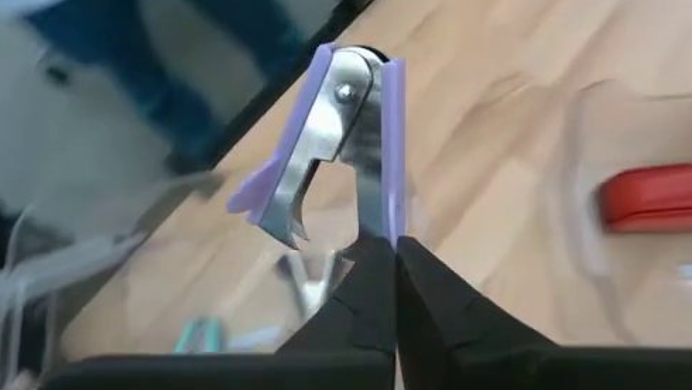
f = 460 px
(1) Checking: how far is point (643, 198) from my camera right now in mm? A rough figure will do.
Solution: roughly 313 millimetres
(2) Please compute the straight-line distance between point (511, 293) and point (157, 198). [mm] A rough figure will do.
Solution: roughly 309 millimetres
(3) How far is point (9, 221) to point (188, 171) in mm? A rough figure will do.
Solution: roughly 234 millimetres
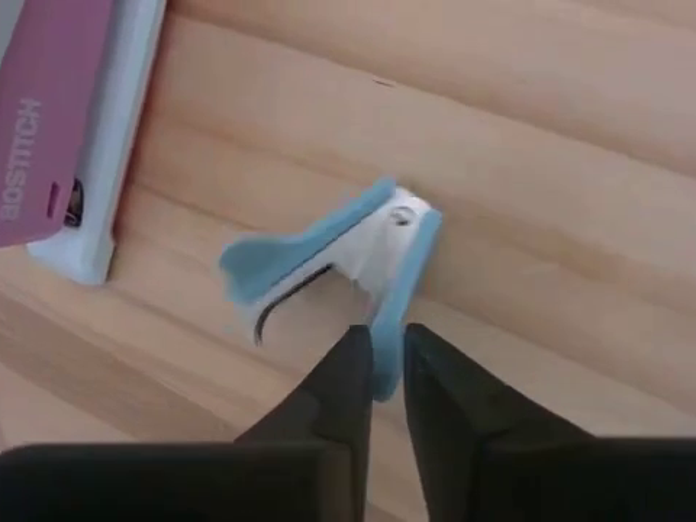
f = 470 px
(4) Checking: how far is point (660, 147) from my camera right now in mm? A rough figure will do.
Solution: roughly 111 millimetres
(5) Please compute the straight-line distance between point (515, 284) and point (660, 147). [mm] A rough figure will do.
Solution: roughly 46 millimetres
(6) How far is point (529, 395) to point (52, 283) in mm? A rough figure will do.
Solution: roughly 168 millimetres
